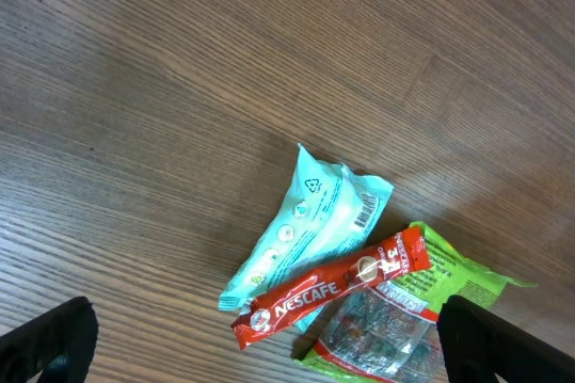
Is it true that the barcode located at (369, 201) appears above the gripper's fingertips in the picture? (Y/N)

Y

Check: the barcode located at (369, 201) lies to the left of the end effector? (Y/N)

N

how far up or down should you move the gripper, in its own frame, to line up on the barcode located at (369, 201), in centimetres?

down by 3.9 cm

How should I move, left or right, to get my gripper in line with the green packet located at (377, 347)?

right

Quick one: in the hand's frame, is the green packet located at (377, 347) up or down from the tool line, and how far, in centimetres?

down by 17.1 cm

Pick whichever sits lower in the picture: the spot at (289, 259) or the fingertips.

the fingertips

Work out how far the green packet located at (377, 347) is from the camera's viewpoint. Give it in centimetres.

28.9 cm

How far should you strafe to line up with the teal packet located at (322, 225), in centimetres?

right by 3.6 cm

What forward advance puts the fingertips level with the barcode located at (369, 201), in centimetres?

14.3 cm

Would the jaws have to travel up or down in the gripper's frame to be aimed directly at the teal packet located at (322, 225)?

down

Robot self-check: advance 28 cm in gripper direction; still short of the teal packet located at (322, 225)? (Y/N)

N

